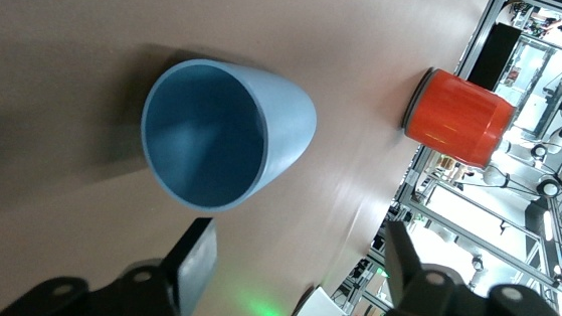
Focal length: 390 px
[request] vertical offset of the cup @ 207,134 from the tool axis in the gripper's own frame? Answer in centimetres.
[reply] Move 3.2 centimetres up.
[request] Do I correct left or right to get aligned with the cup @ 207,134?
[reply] Hmm, left.
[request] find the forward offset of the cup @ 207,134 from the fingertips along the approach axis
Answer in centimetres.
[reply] Around 10.2 centimetres to go.
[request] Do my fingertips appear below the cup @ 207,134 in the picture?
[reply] Yes.
